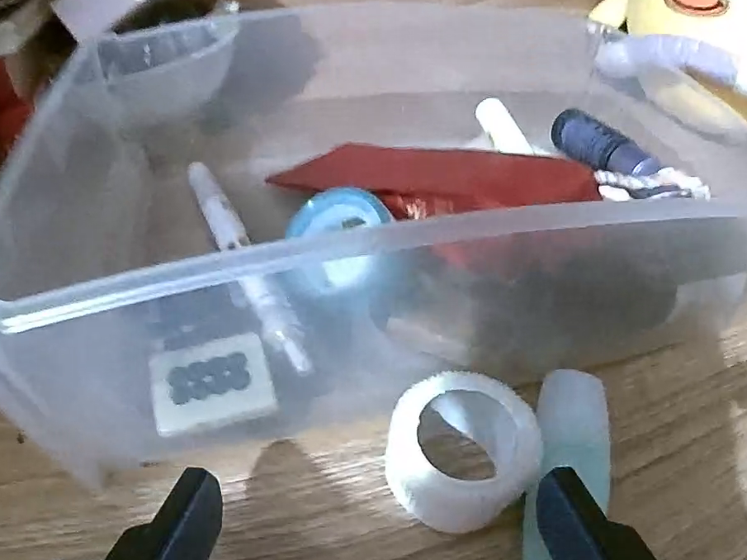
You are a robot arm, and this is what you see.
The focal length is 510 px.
The white tape roll at (474, 403) — how wide is it in reality?
41 mm.
I want to know how far the white pen at (226, 228) is from the camera.
168 mm.
